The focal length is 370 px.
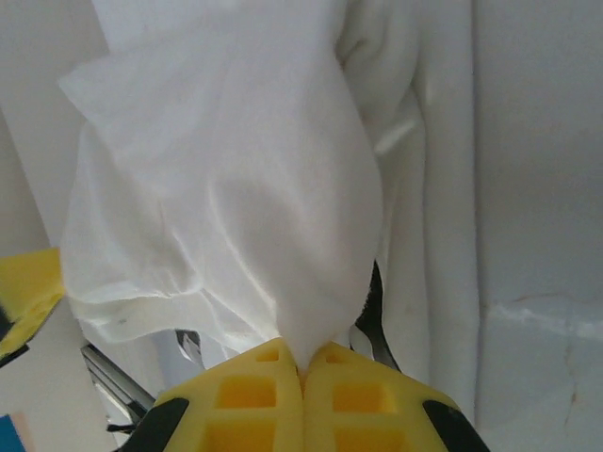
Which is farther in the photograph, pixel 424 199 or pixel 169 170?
pixel 169 170

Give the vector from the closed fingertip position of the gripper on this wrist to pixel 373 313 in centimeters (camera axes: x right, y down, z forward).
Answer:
(2.7, -0.1, 4.6)

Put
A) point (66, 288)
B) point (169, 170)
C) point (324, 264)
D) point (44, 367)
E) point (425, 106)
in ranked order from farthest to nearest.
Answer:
point (44, 367) > point (66, 288) > point (169, 170) > point (425, 106) > point (324, 264)

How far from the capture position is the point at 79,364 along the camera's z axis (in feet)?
2.188

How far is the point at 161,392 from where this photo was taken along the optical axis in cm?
40.9

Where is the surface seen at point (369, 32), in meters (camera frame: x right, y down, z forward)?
(0.021, -0.057, 0.108)

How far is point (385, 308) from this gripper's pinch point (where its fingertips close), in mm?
53

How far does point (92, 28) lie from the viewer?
9.88 inches

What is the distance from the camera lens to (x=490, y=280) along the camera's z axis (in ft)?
0.383

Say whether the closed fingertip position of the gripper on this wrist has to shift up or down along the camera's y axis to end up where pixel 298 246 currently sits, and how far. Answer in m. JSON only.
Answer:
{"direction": "up", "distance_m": 0.028}

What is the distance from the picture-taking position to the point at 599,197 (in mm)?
93

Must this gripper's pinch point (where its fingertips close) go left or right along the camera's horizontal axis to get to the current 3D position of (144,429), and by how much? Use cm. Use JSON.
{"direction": "left", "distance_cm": 2.5}

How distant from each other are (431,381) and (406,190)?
76 millimetres

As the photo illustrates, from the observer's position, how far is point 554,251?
102 millimetres

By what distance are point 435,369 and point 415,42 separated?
0.114m

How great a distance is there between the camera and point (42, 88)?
0.363 metres

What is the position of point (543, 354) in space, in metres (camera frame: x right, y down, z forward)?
(0.075, 0.039, 0.113)

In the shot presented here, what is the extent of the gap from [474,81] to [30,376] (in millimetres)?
769

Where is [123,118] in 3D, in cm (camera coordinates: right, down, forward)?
(-9.2, -5.6, 19.2)

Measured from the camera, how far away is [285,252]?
0.096 m

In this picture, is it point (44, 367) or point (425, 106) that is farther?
point (44, 367)

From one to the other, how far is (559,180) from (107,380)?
0.679 m

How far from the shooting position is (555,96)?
93mm

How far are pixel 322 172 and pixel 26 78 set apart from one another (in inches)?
17.34

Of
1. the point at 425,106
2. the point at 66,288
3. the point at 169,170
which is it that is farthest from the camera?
the point at 66,288

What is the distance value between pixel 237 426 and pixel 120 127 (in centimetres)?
18.0

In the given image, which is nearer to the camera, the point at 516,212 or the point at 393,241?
the point at 516,212
